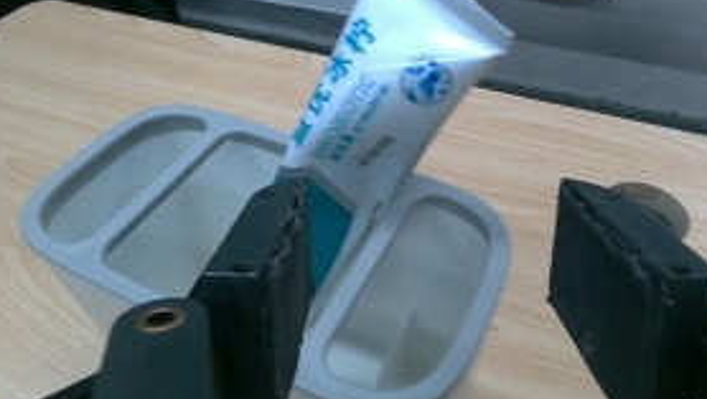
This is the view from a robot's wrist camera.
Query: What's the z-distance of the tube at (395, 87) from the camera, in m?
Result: 0.138
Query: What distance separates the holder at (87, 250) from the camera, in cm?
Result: 17.1
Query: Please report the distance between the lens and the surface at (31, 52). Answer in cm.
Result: 46.5
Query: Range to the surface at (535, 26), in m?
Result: 1.515
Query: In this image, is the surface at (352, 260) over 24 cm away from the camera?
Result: no
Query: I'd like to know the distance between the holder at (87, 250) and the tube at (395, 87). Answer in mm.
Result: 105
